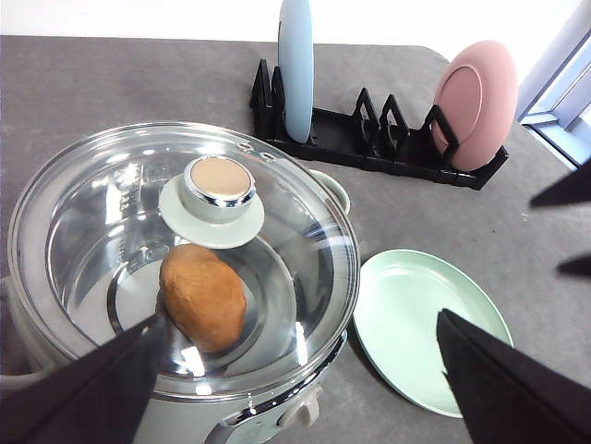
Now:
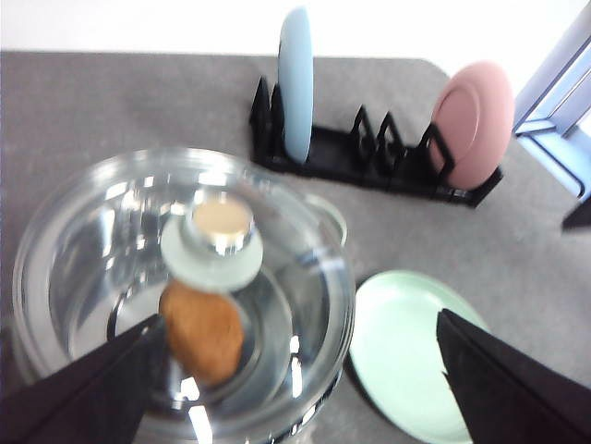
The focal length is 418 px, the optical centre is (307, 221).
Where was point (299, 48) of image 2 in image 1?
[298, 22]
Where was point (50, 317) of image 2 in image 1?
[47, 277]
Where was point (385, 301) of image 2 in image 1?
[390, 278]
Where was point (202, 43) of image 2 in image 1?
[201, 29]
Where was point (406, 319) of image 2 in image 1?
[412, 297]
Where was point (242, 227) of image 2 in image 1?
[242, 188]
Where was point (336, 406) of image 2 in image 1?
[342, 378]
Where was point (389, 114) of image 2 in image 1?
[391, 96]
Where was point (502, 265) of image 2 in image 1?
[508, 244]
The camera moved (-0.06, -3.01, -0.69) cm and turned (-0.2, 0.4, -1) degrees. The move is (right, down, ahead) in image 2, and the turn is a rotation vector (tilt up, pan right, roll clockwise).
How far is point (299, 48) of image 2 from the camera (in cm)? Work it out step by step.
Same point in image 1: (298, 22)
Lens distortion: small
Corrected for the turn = (298, 22) rotated by (0.2, -0.4, 1) degrees = (299, 20)
Parallax in y = 20 - 48 = -28 px
Pixels from centre = 20 - 221 = -201 px
Depth = (focal length * move down - pixels from centre * move ahead) / parallax = (418 * (-3.01) - (-201) * (-0.69)) / (-28) = (-1258.18 - 138.69) / (-28) = -1396.87 / (-28) = 49.9 cm
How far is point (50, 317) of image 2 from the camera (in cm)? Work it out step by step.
Same point in image 1: (47, 277)
Lens distortion: small
Corrected for the turn = (47, 277) rotated by (0.2, -0.4, 1) degrees = (42, 271)
Parallax in y = 271 - 317 = -46 px
Pixels from centre = 271 - 221 = 50 px
Depth = (focal length * move down - pixels from centre * move ahead) / parallax = (418 * (-3.01) - 50 * (-0.69)) / (-46) = (-1258.18 - (-34.5)) / (-46) = -1223.68 / (-46) = 26.6 cm
